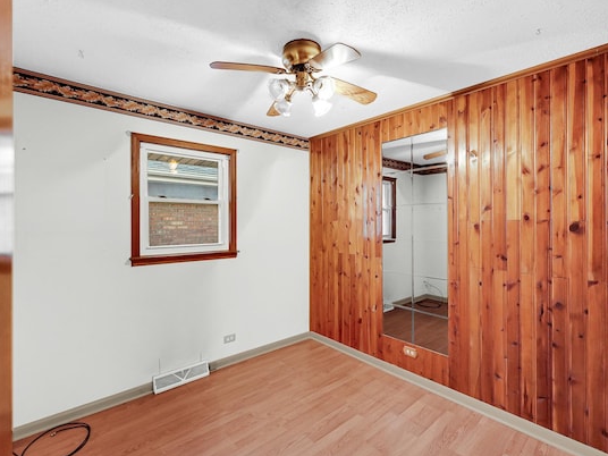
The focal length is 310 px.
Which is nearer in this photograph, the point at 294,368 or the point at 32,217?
the point at 32,217

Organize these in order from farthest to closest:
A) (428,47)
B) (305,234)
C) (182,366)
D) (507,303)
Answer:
(305,234)
(182,366)
(507,303)
(428,47)

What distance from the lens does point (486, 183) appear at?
239 cm

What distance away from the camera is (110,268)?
2.39m

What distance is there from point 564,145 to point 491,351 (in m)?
1.50

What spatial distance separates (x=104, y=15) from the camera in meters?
1.54

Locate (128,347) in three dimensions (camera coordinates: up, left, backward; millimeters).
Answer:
(-973, 1426, -2482)

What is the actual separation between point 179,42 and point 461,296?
2.68m

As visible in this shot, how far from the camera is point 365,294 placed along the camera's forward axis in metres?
3.25

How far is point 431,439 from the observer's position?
2.11 m

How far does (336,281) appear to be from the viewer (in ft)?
11.6

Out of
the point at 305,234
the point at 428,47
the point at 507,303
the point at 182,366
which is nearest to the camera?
the point at 428,47

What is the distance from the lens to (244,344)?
3.19 meters

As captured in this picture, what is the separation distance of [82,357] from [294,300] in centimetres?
209

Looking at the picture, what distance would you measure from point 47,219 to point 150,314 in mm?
1047

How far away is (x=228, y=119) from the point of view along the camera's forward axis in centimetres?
307

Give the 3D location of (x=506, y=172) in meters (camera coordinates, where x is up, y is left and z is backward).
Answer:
(0.39, -1.45, -2.29)

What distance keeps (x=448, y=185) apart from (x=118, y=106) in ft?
9.00

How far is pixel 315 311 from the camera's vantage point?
377cm

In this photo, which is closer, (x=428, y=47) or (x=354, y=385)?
(x=428, y=47)

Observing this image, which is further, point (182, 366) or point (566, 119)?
point (182, 366)

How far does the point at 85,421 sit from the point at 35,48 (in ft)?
8.18

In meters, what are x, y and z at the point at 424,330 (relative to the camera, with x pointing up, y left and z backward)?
(-0.91, -1.07, -2.80)
